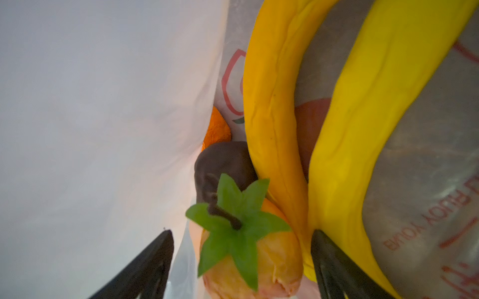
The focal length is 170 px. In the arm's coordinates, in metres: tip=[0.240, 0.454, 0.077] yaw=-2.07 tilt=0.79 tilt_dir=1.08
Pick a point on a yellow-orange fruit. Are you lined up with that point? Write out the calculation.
Yellow-orange fruit: at (275, 261)
Going straight down, the gripper lands at: (240, 240)
Gap right in the image ≈ 0.021 m
Gap up in the image ≈ 0.002 m
Image right, in the arm's axes = (cos(yaw), sin(yaw)) = (cos(-2.07), sin(-2.07)) = (-0.479, -0.878)
Image up, in the arm's axes = (-sin(yaw), cos(yaw)) = (0.878, -0.479)
Move = gap right × image right + gap up × image up = 0.021 × (-0.479, -0.878) + 0.002 × (0.878, -0.479) = (-0.008, -0.019) m
Target = tip + move = (0.240, 0.454) + (-0.008, -0.019) = (0.232, 0.435) m
Distance to move = √((-0.008)² + (-0.019)²) = 0.021 m
Lined up (within 0.02 m)? 0.021 ≥ 0.02, so no
